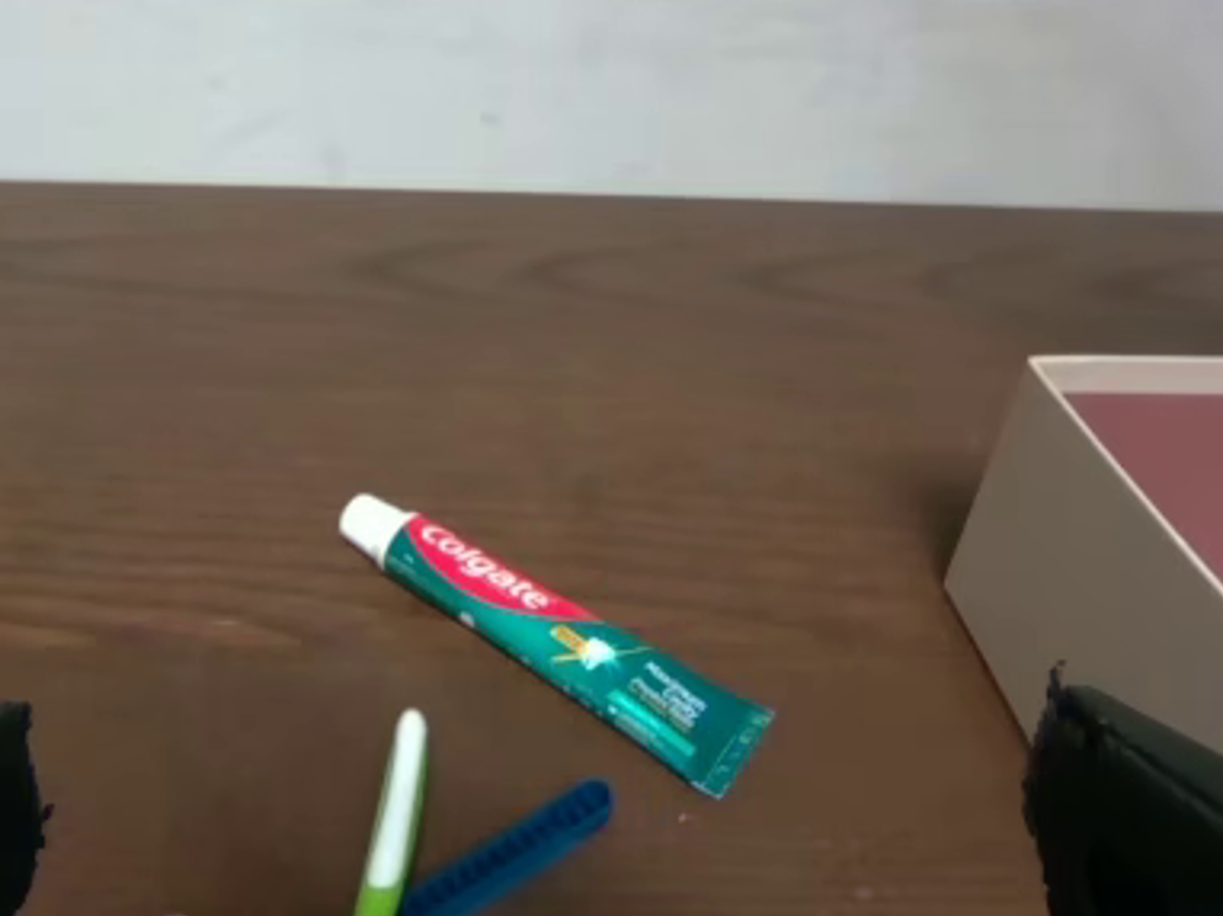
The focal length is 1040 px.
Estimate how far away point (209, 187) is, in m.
0.598
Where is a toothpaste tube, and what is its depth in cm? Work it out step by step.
Pixel: (638, 687)
Edge pixels: (341, 528), (748, 758)
Size in pixels = √((748 − 341)² + (758 − 528)²) = 467 px
Actual size ≈ 14.3 cm
Depth = focal length × actual size ÷ size in pixels = 1040 × 14.3 ÷ 467 = 31.8 cm
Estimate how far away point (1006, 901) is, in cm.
25.5
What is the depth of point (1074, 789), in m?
0.083
